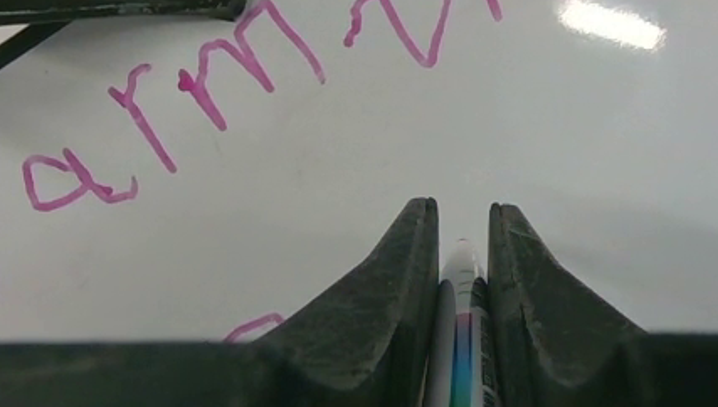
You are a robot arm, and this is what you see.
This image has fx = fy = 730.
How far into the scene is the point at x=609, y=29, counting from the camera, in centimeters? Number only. 19.0
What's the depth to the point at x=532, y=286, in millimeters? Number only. 96
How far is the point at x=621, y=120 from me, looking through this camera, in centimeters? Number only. 19.6
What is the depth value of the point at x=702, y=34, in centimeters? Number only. 18.6
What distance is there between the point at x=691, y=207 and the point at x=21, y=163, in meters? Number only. 0.196
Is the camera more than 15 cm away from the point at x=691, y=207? yes
